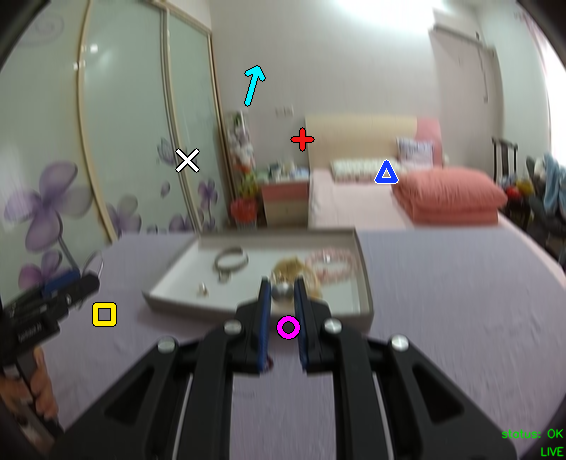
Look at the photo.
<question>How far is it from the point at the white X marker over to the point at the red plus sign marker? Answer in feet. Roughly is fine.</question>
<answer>4 feet</answer>
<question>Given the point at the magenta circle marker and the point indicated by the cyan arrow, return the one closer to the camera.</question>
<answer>the point at the magenta circle marker</answer>
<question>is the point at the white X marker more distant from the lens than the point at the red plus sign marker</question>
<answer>nope</answer>
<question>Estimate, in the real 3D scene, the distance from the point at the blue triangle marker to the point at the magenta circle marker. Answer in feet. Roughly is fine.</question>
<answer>6 feet</answer>
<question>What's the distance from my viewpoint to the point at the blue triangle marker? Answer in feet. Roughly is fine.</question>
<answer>5 feet</answer>
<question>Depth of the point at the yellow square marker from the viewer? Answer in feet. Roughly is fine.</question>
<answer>1 foot</answer>
